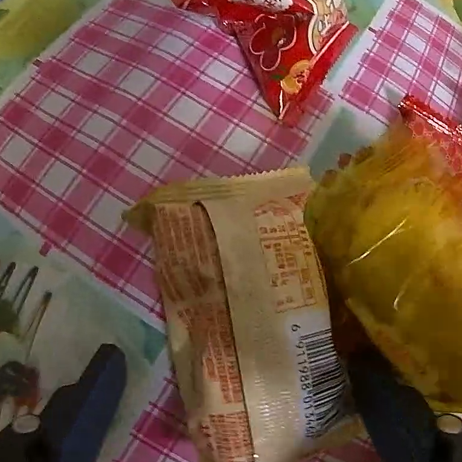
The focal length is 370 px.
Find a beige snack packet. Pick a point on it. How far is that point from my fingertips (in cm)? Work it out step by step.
Where the fingertips would meet: at (233, 350), depth ≈ 13.1 cm
Beige snack packet: at (260, 374), depth ≈ 9.1 cm
Forward = object depth − fingertip depth = 9.1 − 13.1 = -4.0 cm
Right of the fingertips ≈ 0.7 cm
Down from the fingertips ≈ -0.4 cm
Distance = √(forward² + right² + down²) = √((-4.0)² + 0.7² + (-0.4)²) = 4.1 cm
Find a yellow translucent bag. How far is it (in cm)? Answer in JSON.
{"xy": [415, 256], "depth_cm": 8.6}
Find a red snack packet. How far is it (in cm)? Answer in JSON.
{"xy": [284, 9], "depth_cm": 10.9}
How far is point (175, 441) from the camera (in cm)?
11.8
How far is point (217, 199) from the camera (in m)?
0.101
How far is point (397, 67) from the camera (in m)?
0.162
